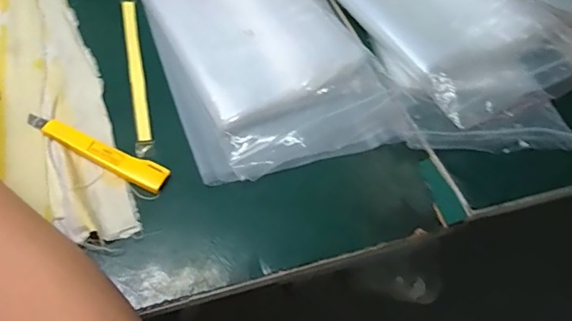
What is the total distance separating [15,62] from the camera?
0.40 m

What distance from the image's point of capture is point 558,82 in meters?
0.49

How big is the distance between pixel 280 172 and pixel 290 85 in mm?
77

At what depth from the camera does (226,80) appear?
41.9cm

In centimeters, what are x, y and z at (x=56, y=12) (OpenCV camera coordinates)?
(-23.7, -15.4, 43.9)

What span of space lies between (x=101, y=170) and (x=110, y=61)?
11.9 centimetres

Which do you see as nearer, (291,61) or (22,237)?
(22,237)

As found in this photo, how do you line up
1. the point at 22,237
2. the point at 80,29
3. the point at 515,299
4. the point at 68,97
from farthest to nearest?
the point at 515,299 > the point at 80,29 > the point at 68,97 > the point at 22,237

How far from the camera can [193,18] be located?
1.480 ft

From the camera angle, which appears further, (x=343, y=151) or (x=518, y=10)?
(x=518, y=10)

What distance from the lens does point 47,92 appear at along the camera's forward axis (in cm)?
39.0

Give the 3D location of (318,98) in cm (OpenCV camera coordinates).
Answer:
(2.6, -5.5, 41.2)

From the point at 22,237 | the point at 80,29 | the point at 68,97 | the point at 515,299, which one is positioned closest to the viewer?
the point at 22,237

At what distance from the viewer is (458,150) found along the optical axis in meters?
0.44

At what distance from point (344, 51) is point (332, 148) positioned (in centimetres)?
9.1

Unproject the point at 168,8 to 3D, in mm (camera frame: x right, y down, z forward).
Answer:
(-120, -156, 452)

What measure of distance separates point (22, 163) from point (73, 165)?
42 millimetres

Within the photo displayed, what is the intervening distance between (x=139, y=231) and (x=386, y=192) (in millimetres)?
202

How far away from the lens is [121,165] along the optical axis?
35.8cm

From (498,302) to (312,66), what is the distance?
0.72 m

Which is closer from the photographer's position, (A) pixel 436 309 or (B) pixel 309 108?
(B) pixel 309 108

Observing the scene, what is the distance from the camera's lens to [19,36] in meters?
0.41

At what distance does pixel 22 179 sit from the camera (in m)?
0.35
